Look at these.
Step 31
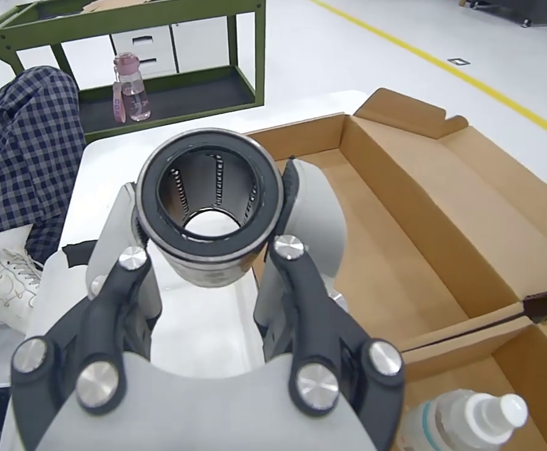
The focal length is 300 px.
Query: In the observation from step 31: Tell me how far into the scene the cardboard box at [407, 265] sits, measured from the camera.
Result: 37.5 cm
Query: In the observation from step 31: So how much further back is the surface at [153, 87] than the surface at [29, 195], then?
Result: 54.8 cm
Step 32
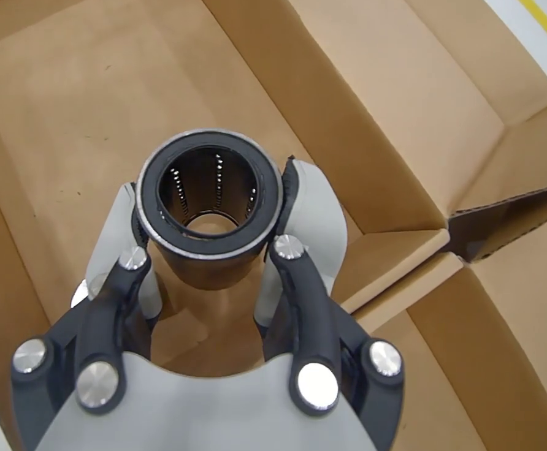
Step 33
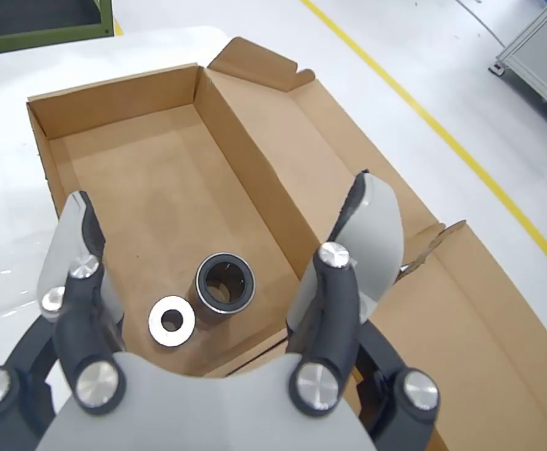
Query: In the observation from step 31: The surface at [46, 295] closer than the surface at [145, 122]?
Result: Yes
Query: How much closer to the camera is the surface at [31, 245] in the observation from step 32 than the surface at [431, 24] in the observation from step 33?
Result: 232.1 cm
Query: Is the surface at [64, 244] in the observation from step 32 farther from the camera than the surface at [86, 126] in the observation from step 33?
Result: No
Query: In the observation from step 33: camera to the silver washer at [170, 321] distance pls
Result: 25.7 cm
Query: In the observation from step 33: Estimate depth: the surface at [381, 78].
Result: 177.1 cm
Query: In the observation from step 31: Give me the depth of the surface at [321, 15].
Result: 290.1 cm
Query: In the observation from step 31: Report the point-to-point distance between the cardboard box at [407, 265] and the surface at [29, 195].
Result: 62.2 cm
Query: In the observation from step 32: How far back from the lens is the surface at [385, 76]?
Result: 16.9 cm
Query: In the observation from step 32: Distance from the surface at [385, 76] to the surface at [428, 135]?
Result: 4.1 cm
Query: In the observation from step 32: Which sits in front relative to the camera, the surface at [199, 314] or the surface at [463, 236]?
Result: The surface at [463, 236]
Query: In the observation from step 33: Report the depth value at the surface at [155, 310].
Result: 24.4 cm
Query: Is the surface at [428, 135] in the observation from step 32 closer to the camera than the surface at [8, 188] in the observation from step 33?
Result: Yes
